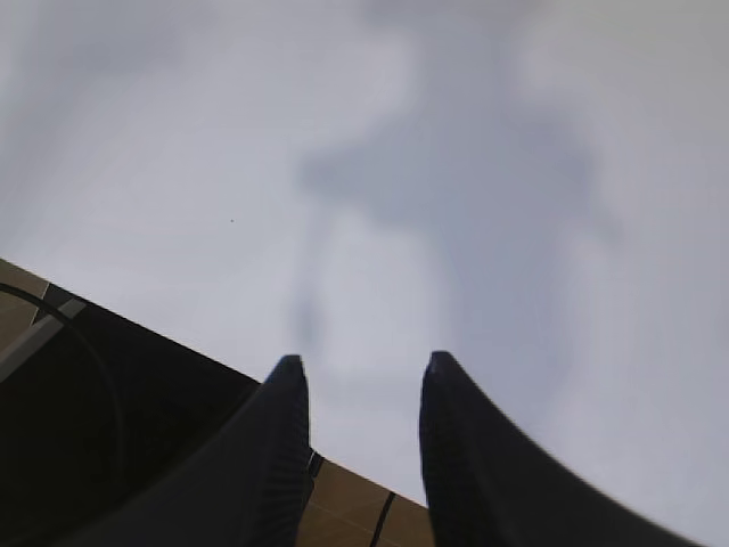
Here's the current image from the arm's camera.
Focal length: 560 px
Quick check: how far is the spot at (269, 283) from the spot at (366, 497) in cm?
roughly 94.9 cm
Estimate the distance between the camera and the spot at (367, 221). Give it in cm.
roughly 33.6 cm
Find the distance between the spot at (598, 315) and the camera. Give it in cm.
roughly 33.3 cm
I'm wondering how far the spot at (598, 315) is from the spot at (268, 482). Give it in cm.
roughly 29.7 cm
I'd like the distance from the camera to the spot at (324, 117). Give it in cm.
roughly 33.6 cm
